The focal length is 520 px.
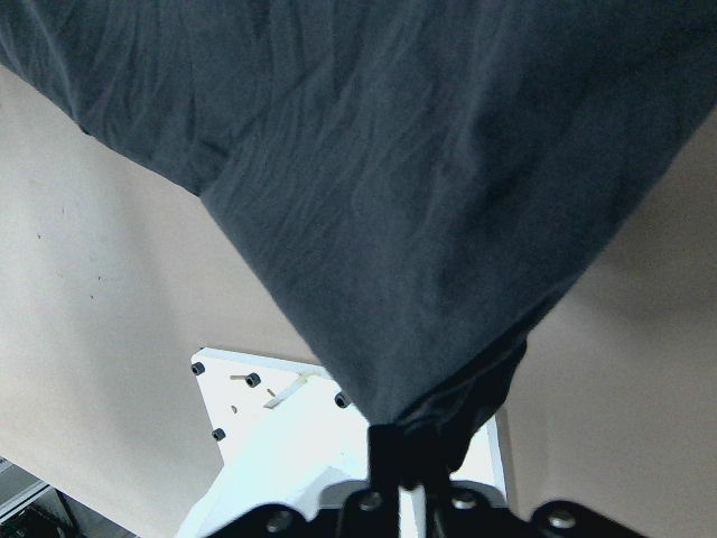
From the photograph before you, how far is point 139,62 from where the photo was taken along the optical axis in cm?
27.2

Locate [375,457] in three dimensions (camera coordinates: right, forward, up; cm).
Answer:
(0.4, 13.1, -4.8)

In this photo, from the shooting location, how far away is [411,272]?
0.190 m

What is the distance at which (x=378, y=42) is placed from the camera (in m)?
0.209

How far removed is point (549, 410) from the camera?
0.853 feet

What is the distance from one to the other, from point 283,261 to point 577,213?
0.118 metres

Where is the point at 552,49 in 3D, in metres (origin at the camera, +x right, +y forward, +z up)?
(0.062, 0.167, 0.070)

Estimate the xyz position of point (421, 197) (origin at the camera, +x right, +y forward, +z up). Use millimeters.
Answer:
(23, 194, 26)

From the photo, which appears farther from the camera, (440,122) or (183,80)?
(183,80)

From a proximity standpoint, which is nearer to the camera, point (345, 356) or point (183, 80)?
point (345, 356)

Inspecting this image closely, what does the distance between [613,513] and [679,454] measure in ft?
0.173

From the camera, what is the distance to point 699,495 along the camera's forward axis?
0.234 m

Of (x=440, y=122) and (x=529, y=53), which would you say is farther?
(x=440, y=122)

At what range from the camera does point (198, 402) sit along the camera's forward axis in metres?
0.428

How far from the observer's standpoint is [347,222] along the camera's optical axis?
21.3cm

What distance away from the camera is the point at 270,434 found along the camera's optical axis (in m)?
0.292

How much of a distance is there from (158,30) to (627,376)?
0.280 m

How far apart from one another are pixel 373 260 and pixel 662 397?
0.468 feet

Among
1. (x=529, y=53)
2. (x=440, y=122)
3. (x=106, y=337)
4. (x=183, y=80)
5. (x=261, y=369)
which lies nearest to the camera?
(x=529, y=53)

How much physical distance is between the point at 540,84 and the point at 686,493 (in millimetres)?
199

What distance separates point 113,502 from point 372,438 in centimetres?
56.6

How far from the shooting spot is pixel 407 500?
0.509 ft

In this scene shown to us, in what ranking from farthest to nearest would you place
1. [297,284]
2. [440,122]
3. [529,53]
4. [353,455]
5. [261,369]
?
[261,369], [353,455], [297,284], [440,122], [529,53]
